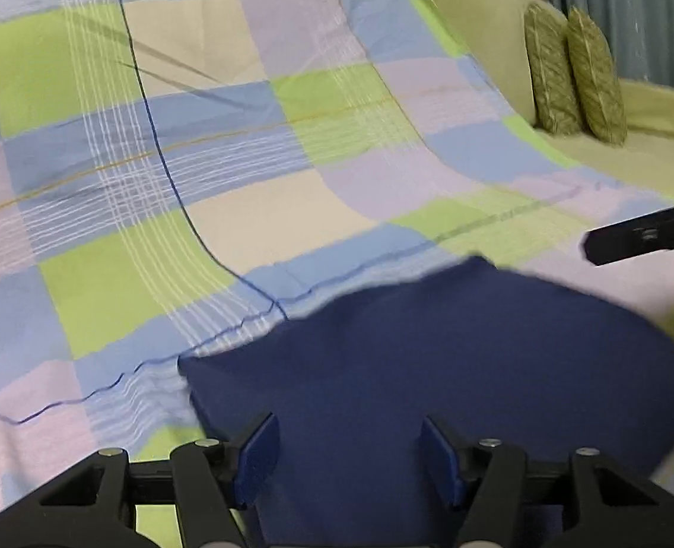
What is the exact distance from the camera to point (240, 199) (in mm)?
503

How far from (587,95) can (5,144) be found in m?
1.18

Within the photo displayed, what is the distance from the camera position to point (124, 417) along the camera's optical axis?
0.809ft

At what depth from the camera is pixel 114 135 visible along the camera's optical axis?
0.44m

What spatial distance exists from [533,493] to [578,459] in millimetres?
13

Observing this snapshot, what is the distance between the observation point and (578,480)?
0.239 ft

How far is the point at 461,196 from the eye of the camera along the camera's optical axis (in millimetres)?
519

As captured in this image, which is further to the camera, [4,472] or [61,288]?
[61,288]

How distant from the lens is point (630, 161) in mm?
799

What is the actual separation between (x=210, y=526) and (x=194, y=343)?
0.860ft

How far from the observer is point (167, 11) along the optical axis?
1.542 feet

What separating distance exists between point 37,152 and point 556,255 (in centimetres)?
53.3

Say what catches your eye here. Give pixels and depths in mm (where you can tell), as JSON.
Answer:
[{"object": "navy blue garment", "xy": [442, 361]}, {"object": "light green couch", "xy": [667, 141], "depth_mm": 997}, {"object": "checked sheet", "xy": [175, 171], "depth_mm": 479}]

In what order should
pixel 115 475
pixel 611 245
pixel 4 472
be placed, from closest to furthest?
pixel 115 475
pixel 4 472
pixel 611 245

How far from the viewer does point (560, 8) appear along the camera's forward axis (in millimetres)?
1231

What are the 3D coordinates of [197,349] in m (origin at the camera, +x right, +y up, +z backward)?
(-0.100, -0.052, -0.304)

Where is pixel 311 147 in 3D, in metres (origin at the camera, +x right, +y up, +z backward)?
(-0.033, 0.164, -0.561)

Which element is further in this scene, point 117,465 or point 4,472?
point 4,472
